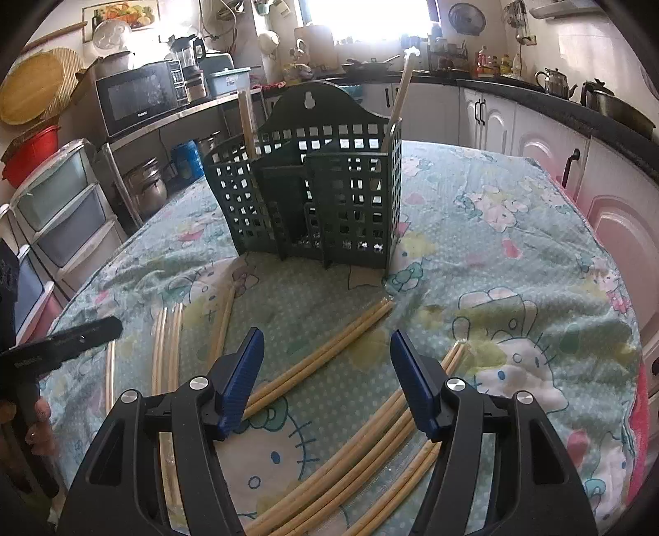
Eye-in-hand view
Depth reading at the spot at pixel column 275, row 185?
20.4 cm
How far back from the lens is the dark green utensil holder at column 330, row 198? Not visible? Then just say "n/a".
19.0 cm
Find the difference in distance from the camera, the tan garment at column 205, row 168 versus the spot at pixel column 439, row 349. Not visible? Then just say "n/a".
n/a
Depth-wise, which is further back, the tabletop at column 515, row 231 or the spot at pixel column 475, row 365? Not visible? Then just say "n/a".
the tabletop at column 515, row 231
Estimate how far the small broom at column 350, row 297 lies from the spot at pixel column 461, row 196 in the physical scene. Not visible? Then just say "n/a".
n/a
